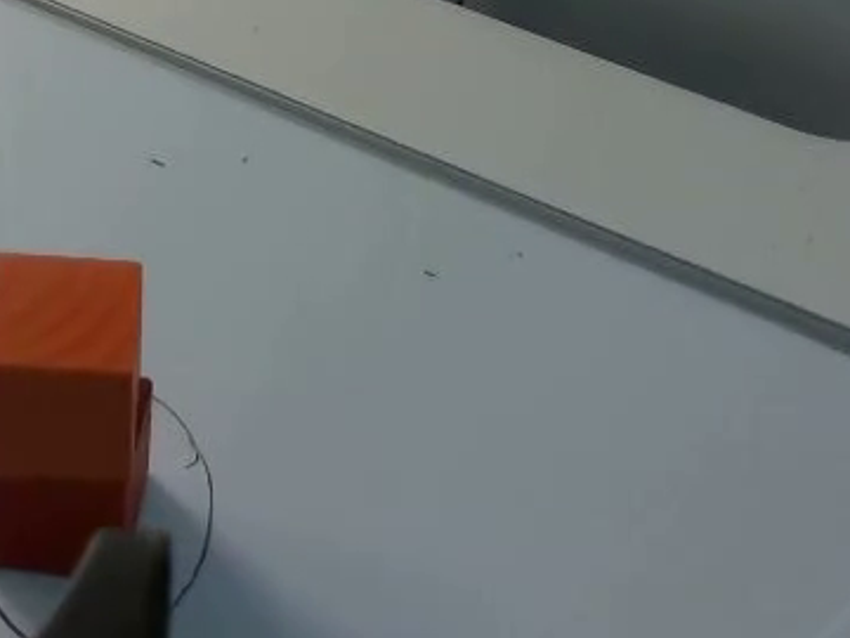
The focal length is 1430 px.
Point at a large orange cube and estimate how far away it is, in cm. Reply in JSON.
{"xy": [60, 395], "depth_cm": 42.8}
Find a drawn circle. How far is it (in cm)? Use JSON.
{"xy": [180, 487], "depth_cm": 51.7}
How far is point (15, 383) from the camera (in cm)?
42.7
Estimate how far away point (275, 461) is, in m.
0.531
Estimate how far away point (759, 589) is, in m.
0.507
